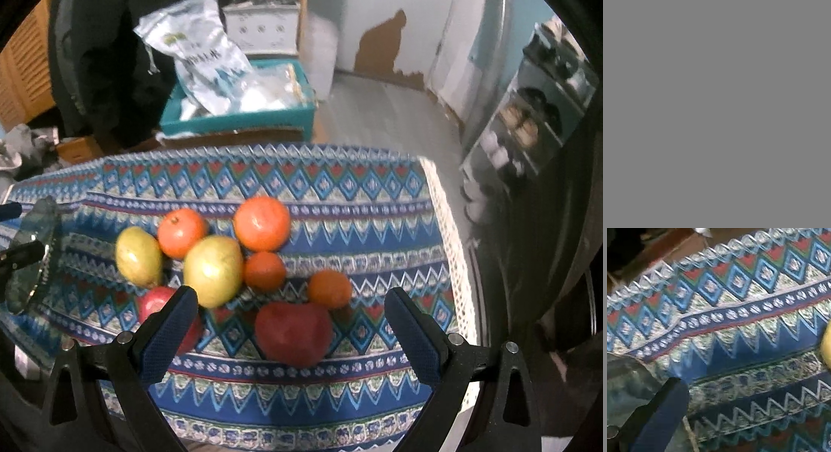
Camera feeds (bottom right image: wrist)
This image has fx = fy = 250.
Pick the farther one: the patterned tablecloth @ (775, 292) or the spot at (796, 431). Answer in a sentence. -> Ranking the patterned tablecloth @ (775, 292) and the spot at (796, 431) by depth, the farther comes out as the patterned tablecloth @ (775, 292).
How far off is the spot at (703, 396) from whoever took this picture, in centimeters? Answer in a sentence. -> The distance from the camera to the spot at (703, 396) is 24.7cm.
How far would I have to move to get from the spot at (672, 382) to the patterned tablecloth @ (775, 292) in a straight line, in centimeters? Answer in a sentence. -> From the spot at (672, 382) to the patterned tablecloth @ (775, 292) it is 20.6cm.
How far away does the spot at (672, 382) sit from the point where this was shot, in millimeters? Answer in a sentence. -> The estimated depth of the spot at (672, 382) from the camera is 110mm.
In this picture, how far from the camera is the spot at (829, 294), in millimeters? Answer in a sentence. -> Looking through the camera, the spot at (829, 294) is about 268mm away.
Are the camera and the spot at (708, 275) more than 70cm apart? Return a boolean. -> False
